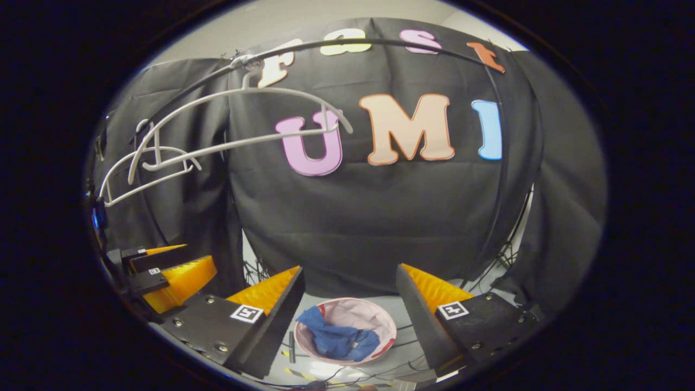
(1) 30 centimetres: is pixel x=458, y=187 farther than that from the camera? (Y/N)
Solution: Y
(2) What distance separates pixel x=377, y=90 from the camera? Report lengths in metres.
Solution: 0.543
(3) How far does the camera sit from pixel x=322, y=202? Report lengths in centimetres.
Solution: 75.0
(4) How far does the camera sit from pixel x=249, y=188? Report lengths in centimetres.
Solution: 79.6
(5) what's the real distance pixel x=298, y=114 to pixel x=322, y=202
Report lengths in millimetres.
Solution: 450
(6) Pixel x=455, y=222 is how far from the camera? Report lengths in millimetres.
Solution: 663
